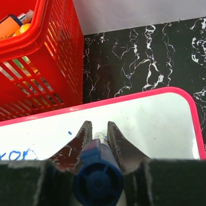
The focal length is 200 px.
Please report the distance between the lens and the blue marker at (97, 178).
6.9 cm
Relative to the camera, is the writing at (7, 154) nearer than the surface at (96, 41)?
yep
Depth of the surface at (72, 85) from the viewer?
38.9 cm
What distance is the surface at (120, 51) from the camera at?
52.0 cm
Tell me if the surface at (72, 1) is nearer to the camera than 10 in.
nope
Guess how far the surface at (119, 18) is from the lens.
53.9 cm
